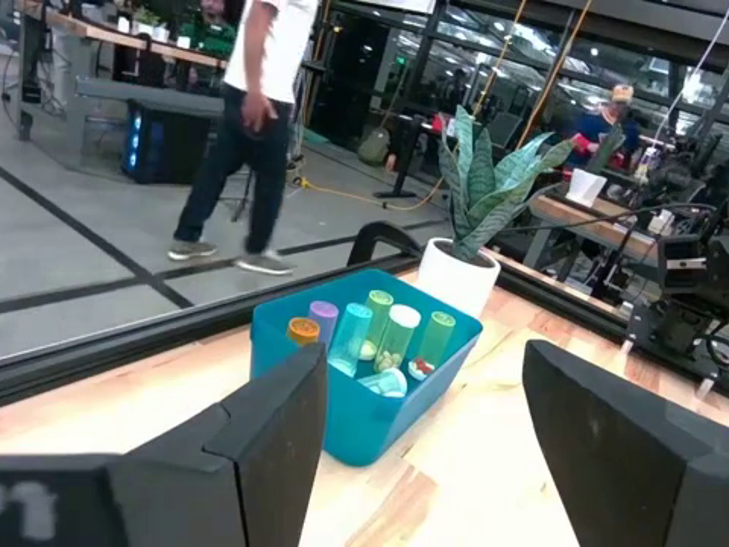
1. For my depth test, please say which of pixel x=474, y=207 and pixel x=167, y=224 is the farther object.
pixel x=167, y=224
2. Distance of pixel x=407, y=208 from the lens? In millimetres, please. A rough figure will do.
5064
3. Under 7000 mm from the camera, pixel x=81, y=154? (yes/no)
Yes
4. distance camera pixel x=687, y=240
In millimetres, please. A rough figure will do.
529
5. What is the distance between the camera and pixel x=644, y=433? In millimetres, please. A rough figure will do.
62
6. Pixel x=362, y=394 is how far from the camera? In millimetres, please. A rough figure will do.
306
